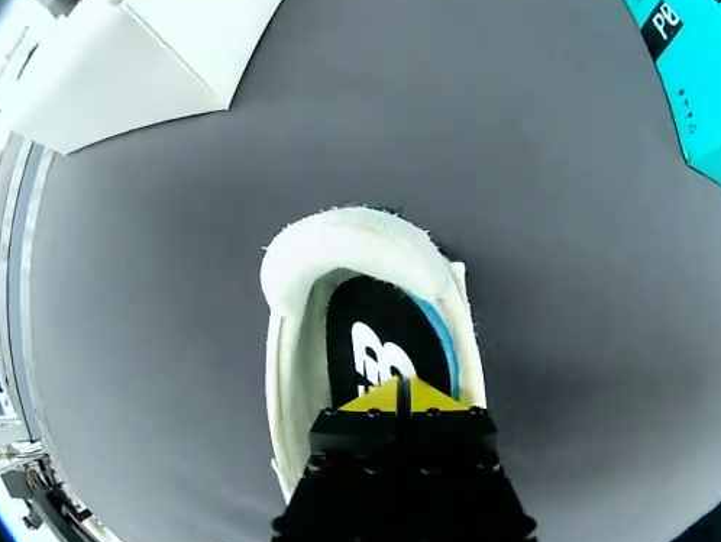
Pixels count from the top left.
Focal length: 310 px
depth from camera for the spot at (646, 181)
A rough figure will do. -> 15 cm.
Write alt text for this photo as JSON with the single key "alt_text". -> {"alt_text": "A black gripper with yellow tips over a white shoe on a grey surface, with a white object and a teal object near the top corners."}
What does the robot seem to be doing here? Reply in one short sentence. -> The gripper seems to be reaching for or handling a shoe on a grey surface.
How far apart, point to point, are the dark insole at (368, 338) and the spot at (613, 436)? A rough figure will do. -> 21 cm.
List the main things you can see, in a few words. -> Shoe, gripper, white box or card, teal box, grey surface
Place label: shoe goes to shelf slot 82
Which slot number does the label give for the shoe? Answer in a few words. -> Shelf slot 82
Given 7 cm, is the spot at (613, 436) nearer the camera than that? Return a boolean. -> False
Tell me if the dark insole at (368, 338) is farther away than the spot at (481, 215). Return a boolean. -> False
